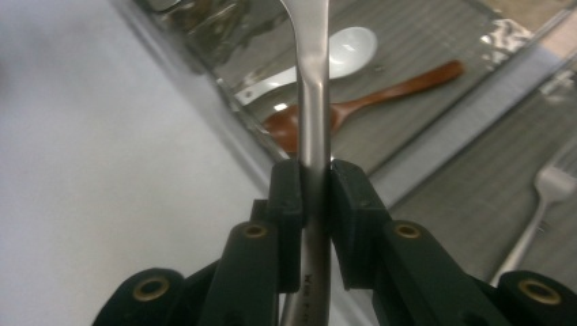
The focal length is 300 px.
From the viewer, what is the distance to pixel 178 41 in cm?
29.8

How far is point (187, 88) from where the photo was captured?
0.919 feet

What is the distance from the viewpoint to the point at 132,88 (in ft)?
0.937

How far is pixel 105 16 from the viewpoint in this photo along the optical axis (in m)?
0.319

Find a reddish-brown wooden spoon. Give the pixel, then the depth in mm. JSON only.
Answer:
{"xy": [361, 105], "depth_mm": 242}

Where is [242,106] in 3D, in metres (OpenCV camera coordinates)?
(-0.039, -0.049, 0.256)

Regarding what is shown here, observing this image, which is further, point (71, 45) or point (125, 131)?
point (71, 45)

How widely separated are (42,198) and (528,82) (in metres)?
0.431

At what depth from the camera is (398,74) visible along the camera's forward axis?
26.4 cm

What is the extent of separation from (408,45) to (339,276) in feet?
0.701

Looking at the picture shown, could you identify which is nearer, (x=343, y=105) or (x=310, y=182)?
(x=310, y=182)

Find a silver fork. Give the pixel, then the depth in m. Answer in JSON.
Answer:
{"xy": [540, 204], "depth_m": 0.218}

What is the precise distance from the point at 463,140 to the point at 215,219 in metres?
0.210

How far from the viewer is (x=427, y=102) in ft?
0.830

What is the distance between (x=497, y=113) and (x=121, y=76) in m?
0.345

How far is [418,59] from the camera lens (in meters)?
0.267

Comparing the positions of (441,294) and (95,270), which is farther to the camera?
(95,270)

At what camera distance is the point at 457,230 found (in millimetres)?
218

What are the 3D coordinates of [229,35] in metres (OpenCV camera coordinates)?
(-0.058, -0.126, 0.293)
